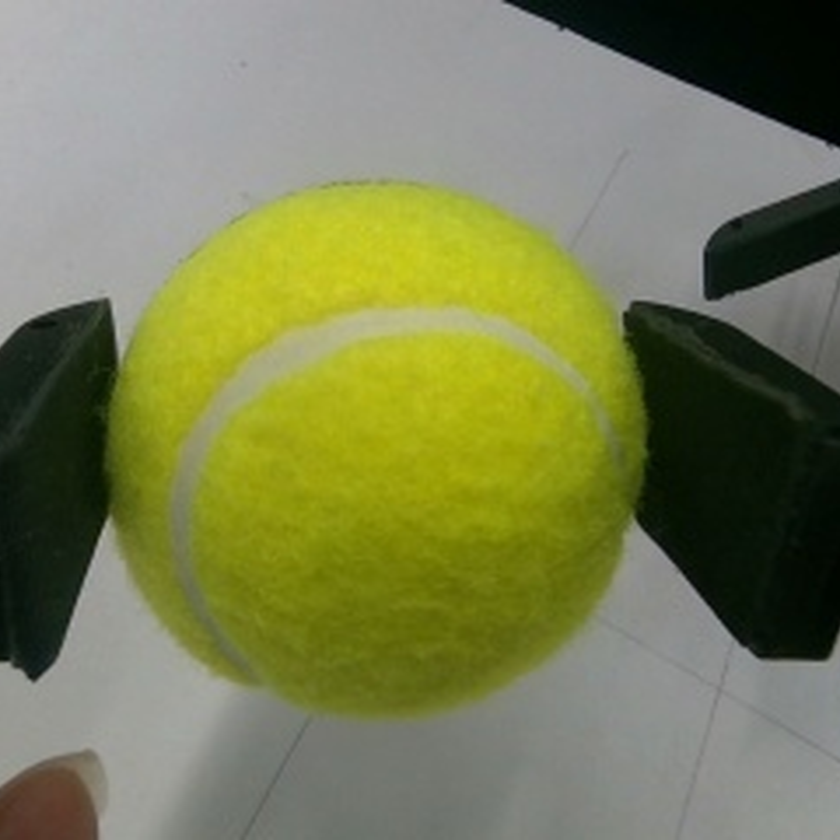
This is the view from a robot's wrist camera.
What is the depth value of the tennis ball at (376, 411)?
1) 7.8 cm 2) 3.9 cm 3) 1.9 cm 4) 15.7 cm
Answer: 1
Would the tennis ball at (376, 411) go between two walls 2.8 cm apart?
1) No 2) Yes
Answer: 1
